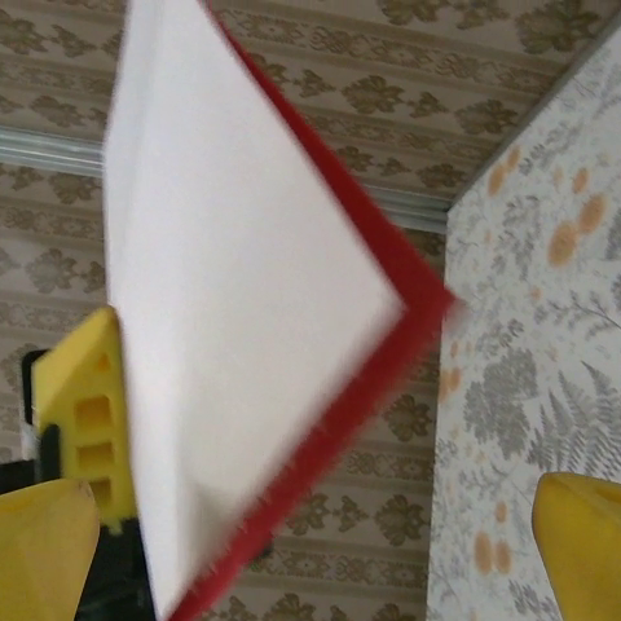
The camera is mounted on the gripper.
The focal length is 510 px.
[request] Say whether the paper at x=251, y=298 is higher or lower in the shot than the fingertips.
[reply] higher
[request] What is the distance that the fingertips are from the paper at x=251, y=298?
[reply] 4.4 centimetres
